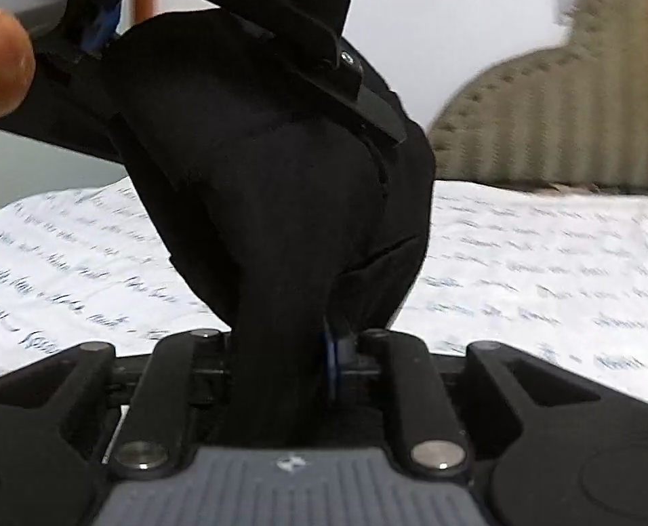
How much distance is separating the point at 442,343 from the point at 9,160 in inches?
41.27

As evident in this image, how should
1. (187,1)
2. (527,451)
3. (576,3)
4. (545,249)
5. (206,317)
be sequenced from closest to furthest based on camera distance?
(527,451), (206,317), (545,249), (576,3), (187,1)

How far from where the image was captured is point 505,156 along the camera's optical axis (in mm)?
1121

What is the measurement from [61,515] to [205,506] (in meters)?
0.02

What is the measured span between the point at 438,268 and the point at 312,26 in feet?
1.40

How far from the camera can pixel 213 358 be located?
0.314 feet

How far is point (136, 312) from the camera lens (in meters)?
0.42

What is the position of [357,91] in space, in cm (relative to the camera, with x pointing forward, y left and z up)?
(14.4, -1.0, 5.1)

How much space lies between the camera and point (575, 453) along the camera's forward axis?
5.7 centimetres

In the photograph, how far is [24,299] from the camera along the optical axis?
423mm

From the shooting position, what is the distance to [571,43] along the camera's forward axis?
100.4 centimetres

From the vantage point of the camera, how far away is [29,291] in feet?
1.45

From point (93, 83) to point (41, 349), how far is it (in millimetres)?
286

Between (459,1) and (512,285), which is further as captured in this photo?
(459,1)

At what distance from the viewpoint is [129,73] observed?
0.12 m

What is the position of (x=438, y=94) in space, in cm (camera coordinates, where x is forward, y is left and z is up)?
(116.0, -28.2, 40.1)

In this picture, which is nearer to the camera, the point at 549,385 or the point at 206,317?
the point at 549,385

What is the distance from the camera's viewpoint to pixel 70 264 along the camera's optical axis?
513 millimetres

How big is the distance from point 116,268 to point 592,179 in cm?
104.6

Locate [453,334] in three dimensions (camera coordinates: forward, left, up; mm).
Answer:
(390, -102, -58)

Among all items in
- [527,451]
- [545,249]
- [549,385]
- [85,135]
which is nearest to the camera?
[527,451]

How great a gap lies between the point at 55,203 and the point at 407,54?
0.88 metres

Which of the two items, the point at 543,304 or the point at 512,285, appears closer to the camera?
the point at 543,304
